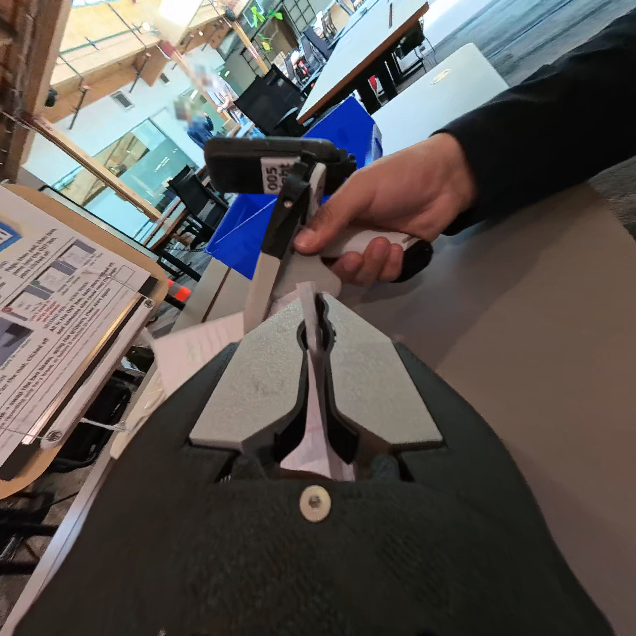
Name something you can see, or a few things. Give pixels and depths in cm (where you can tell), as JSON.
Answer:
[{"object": "paper", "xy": [199, 344], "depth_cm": 18.6}, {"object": "stand", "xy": [62, 327], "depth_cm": 34.4}, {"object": "closed laptop", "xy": [457, 79], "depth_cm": 45.4}, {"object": "thin white lined sheet", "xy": [315, 396]}]

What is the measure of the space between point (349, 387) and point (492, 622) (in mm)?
49

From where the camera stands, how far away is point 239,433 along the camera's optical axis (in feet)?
0.22

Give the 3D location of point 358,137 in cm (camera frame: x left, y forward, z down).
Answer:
(-7.1, 46.3, -31.3)

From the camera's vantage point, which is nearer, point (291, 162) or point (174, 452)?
point (174, 452)

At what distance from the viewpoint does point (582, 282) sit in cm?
17.3

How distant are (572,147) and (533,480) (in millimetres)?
232

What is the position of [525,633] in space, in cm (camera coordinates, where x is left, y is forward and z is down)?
(-2.9, 3.7, 4.4)

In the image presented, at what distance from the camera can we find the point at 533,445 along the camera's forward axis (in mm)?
145

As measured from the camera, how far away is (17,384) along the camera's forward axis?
0.31 m

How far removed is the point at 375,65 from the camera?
53.00 inches

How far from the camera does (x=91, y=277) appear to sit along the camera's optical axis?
378 millimetres

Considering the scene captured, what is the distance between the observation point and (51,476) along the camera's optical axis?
2.91 m

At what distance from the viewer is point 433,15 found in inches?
144.46

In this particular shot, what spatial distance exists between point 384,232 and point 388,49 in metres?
1.66

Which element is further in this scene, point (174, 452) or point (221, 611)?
point (174, 452)

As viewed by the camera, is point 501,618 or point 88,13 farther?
point 88,13

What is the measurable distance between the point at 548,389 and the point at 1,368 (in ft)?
1.69
